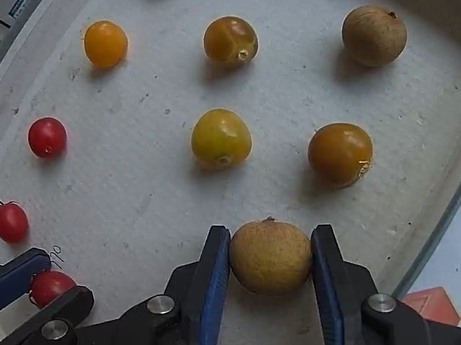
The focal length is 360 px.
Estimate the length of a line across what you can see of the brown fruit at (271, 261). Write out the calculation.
Real size ~ 2.6 cm
Edge pixels: (271, 217), (271, 295)
Size in the image = 295 - 217 = 78 px
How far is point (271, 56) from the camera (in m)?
0.15
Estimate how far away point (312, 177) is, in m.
0.13
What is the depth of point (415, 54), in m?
0.14
